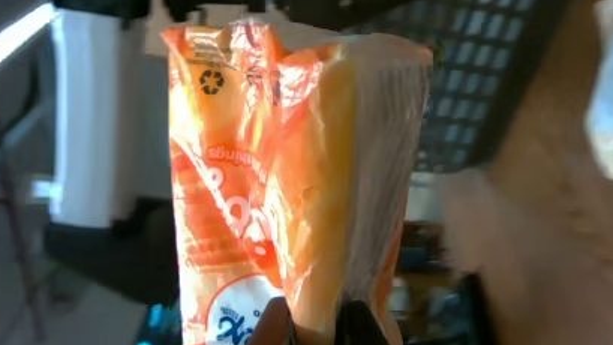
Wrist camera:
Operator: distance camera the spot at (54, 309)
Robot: Looks like 449.6 cm.
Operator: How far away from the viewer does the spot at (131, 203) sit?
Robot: The spot at (131, 203) sits about 44.5 cm away.
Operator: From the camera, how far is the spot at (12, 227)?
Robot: About 413.9 cm from the camera.
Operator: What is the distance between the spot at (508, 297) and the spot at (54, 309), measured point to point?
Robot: That's roughly 478.3 cm.
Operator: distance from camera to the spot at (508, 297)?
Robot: Around 53.5 cm.
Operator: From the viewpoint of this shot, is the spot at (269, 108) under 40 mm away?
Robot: No
